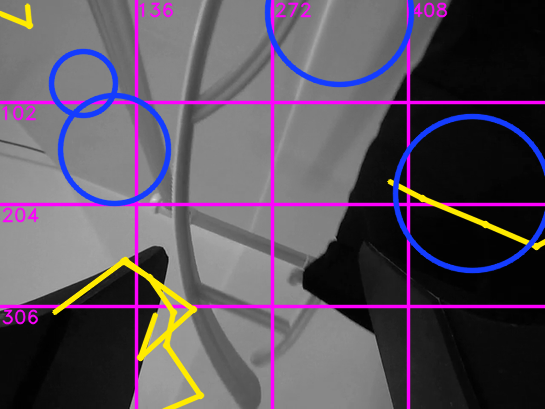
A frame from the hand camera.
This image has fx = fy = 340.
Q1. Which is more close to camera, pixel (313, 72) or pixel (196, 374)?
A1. pixel (313, 72)

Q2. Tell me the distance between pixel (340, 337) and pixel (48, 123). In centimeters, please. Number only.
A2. 101

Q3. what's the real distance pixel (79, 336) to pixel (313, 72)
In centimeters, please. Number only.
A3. 37

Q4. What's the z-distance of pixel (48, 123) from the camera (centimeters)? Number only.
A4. 89

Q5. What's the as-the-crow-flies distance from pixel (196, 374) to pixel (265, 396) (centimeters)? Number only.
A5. 19

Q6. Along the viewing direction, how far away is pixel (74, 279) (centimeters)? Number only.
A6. 95

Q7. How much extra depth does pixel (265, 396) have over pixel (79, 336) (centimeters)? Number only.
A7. 81

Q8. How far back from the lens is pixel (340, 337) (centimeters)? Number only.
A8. 99

